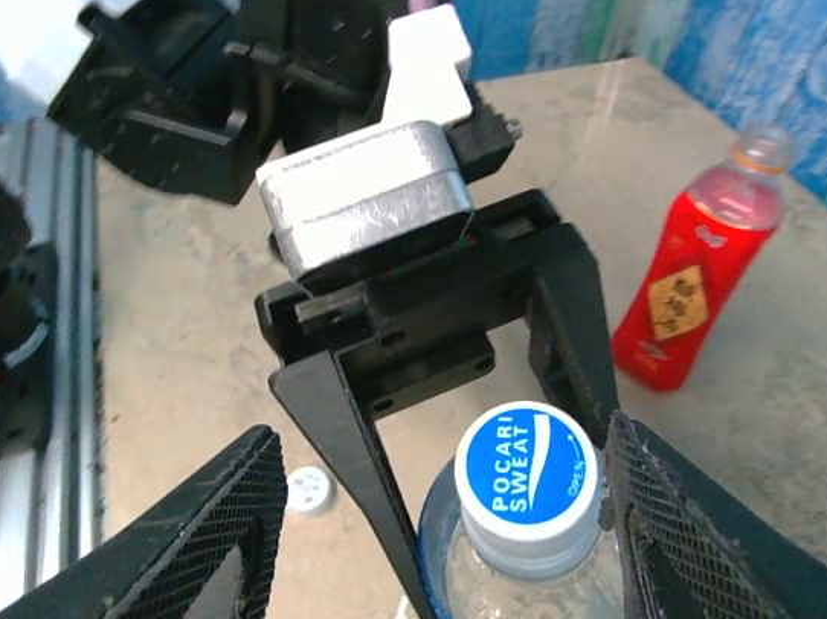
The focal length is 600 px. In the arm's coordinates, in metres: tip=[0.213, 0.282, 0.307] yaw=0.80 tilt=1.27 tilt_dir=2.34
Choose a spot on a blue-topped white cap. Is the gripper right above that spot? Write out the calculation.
Blue-topped white cap: pixel (528, 477)
Spot straight below the gripper: (419, 595)
Offset right in the picture ≈ 0.018 m
Offset up in the picture ≈ 0.007 m
Picture right, in the arm's axes = (cos(yaw), sin(yaw)) = (cos(0.80), sin(0.80)) = (0.697, 0.717)
Picture up, in the arm's axes = (-sin(yaw), cos(yaw)) = (-0.717, 0.697)
Move = offset right · picture right + offset up · picture up = 0.018 · (0.697, 0.717) + 0.007 · (-0.717, 0.697) = (0.008, 0.018) m
Goal = tip + move = (0.213, 0.282) + (0.008, 0.018) = (0.221, 0.300) m
Distance to move = √(0.008² + 0.018²) = 0.01970 m
Lined up (within 0.02 m)? 0.01970 < 0.02, so yes
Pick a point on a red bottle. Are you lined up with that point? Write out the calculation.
Red bottle: pixel (725, 215)
Spot straight below the gripper: (419, 595)
Offset right in the picture ≈ 0.172 m
Offset up in the picture ≈ 0.212 m
Picture right, in the arm's axes = (cos(yaw), sin(yaw)) = (cos(0.80), sin(0.80)) = (0.697, 0.717)
Picture up, in the arm's axes = (-sin(yaw), cos(yaw)) = (-0.717, 0.697)
Move = offset right · picture right + offset up · picture up = 0.172 · (0.697, 0.717) + 0.212 · (-0.717, 0.697) = (-0.032, 0.271) m
Goal = tip + move = (0.213, 0.282) + (-0.032, 0.271) = (0.181, 0.553) m
Distance to move = √((-0.032)² + 0.271²) = 0.273 m
Lined up (within 0.02 m)? 0.273 ≥ 0.02, so no
